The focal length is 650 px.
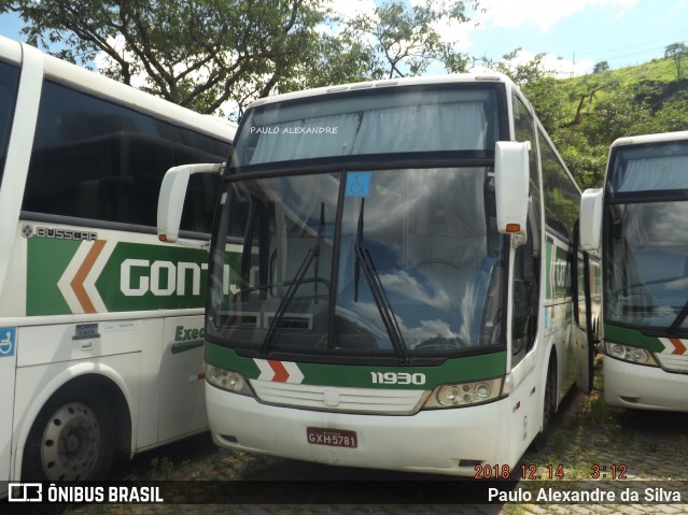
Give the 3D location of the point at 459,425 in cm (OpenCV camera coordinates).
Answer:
(75, 110, 428)

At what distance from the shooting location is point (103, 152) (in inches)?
197

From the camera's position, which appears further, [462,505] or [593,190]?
[593,190]

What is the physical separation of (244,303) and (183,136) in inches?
77.0

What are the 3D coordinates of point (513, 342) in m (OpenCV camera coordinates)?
(1.21, 0.61, 4.67)

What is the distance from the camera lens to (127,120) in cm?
531

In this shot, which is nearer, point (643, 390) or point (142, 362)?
point (142, 362)

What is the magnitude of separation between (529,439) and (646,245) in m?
3.02

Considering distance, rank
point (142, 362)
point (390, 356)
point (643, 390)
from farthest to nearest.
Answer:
point (643, 390) > point (142, 362) > point (390, 356)

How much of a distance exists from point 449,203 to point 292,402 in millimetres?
1800

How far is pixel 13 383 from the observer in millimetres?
4178

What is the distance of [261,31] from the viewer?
1461 cm

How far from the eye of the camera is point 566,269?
322 inches

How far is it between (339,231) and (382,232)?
31 centimetres

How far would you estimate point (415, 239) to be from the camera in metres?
4.60

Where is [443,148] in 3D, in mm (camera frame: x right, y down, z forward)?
(728, -800, 4812)

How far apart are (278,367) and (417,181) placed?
5.47 feet

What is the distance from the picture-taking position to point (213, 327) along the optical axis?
512 cm

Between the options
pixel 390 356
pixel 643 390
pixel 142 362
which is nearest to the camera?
pixel 390 356

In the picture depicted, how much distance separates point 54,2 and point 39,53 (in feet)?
36.3

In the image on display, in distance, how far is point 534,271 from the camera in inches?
224

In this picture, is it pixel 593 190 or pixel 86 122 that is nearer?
pixel 86 122

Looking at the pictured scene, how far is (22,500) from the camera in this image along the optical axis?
4385mm
